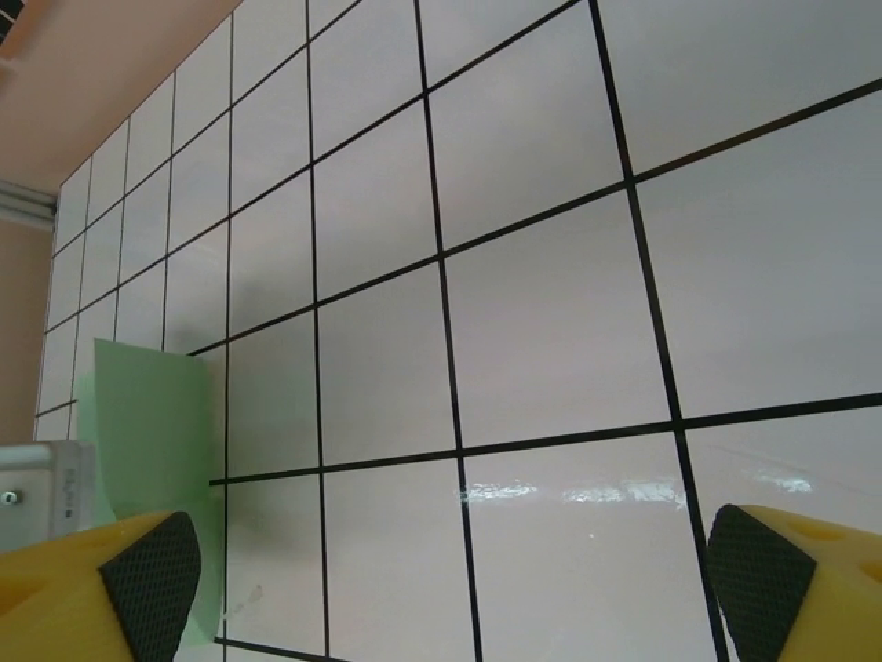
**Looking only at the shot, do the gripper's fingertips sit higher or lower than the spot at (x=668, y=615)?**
higher

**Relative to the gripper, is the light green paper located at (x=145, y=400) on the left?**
yes

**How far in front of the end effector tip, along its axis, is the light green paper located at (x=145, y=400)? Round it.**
approximately 23 cm

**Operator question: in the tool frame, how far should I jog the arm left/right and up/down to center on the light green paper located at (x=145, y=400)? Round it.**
20 cm left, 12 cm down

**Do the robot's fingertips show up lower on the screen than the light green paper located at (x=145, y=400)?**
yes

